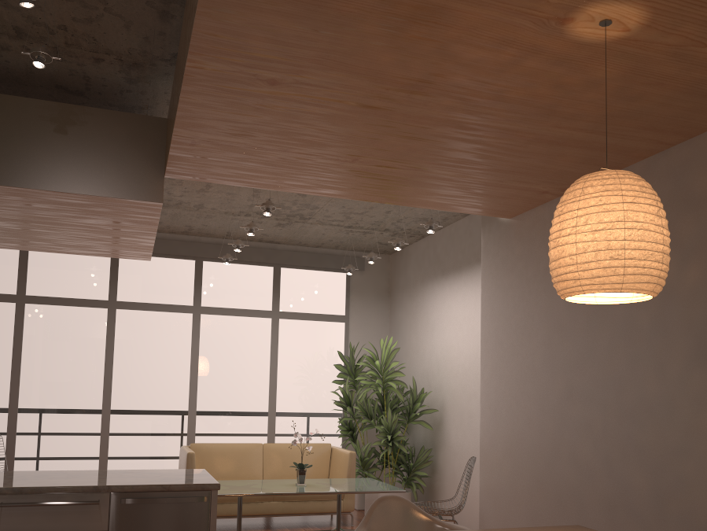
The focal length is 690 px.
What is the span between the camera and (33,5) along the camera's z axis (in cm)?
296

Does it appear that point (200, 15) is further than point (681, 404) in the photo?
No

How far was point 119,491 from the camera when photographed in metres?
3.57

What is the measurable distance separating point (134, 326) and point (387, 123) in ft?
19.5

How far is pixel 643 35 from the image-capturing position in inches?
108

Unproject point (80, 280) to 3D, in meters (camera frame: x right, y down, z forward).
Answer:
(-3.32, 0.19, 8.54)

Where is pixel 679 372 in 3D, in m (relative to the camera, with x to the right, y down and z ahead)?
(1.72, 0.56, 3.60)

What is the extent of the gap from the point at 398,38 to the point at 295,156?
1489mm

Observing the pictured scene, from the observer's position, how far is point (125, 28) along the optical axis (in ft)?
13.2

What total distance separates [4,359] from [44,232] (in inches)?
131

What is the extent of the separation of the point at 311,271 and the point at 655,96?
21.6 feet

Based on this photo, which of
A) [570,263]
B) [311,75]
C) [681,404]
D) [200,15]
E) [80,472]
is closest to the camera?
[570,263]

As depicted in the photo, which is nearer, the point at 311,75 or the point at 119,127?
the point at 311,75

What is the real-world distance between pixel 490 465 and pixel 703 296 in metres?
2.42

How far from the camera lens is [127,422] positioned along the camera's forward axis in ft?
27.6

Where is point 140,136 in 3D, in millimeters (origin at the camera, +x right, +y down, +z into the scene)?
(-1386, -832, 4649)

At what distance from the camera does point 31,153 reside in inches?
174

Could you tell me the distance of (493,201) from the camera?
499 centimetres

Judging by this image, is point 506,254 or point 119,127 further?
point 506,254

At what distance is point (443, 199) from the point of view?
16.3 feet

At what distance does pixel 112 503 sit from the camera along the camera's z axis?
3.55 meters

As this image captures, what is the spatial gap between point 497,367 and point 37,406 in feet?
18.5

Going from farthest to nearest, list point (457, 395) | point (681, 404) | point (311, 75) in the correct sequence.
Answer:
point (457, 395)
point (681, 404)
point (311, 75)
